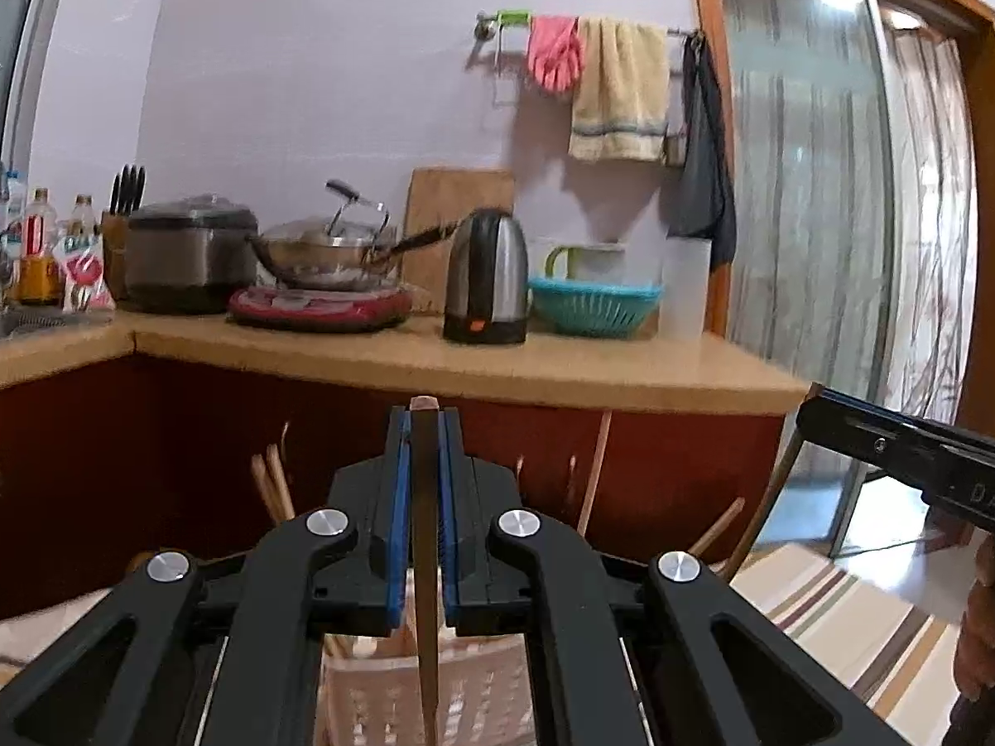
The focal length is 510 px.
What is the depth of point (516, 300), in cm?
84.4
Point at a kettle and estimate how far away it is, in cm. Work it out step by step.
Position in the image: (487, 266)
Edges: (448, 274), (527, 277)
Span in pixels = sqrt((527 - 448)**2 + (277 - 274)**2) = 79 px
Physical span ~ 13.5 cm
Distance = focal length * physical span / span in pixels = 510 * 13.5 / 79 = 87.2 cm
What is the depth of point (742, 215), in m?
1.281
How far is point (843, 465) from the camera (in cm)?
121.8
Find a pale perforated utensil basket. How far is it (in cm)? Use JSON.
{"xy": [372, 699], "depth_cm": 21.2}
